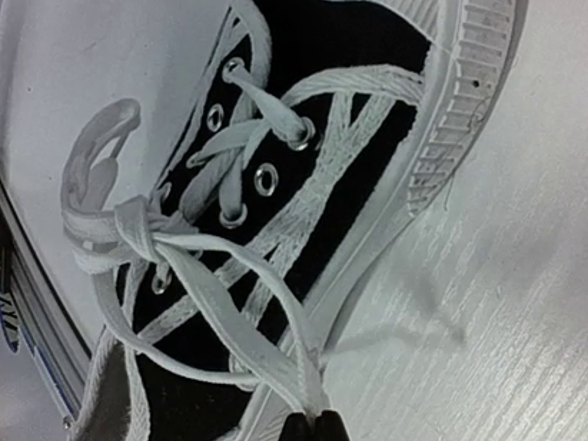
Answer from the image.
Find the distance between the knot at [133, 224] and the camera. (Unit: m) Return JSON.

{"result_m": 0.123}

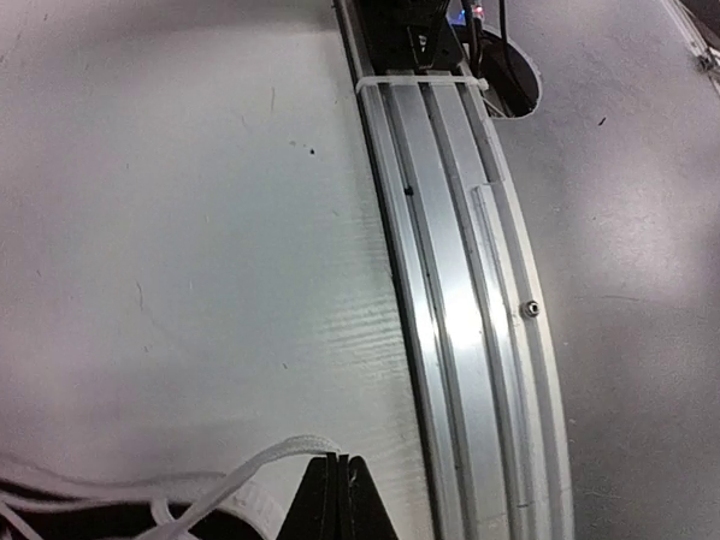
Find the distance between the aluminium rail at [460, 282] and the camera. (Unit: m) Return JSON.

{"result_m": 0.237}

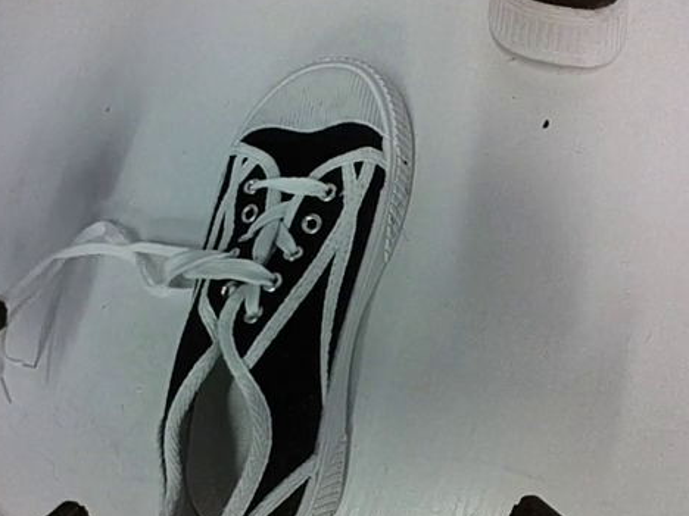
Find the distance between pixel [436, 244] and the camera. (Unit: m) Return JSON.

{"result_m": 0.241}

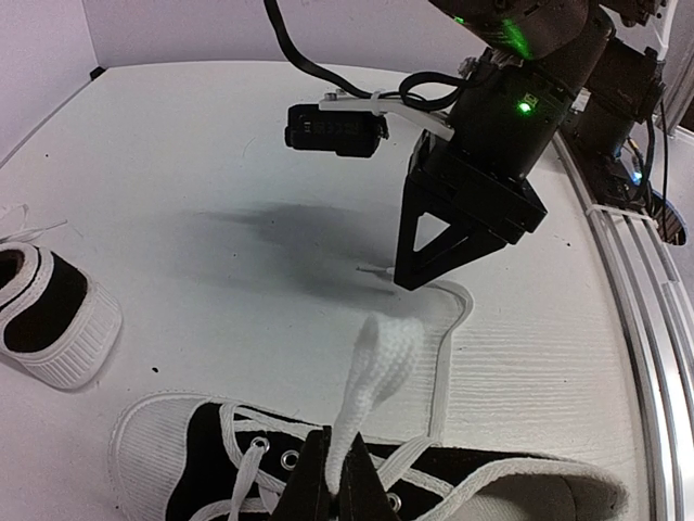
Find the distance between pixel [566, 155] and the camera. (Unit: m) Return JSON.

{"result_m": 0.362}

